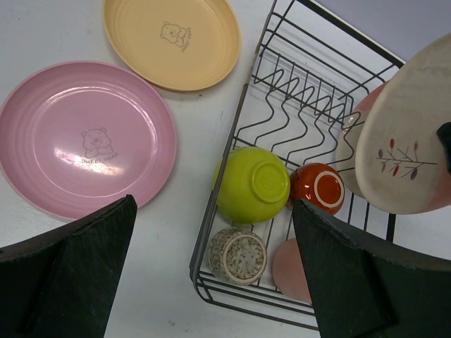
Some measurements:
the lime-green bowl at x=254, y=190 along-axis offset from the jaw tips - 112 mm
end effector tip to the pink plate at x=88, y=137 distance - 268 mm
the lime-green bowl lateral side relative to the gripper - right
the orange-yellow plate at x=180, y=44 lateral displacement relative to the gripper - 66 mm left
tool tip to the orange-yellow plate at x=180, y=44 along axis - 335 mm
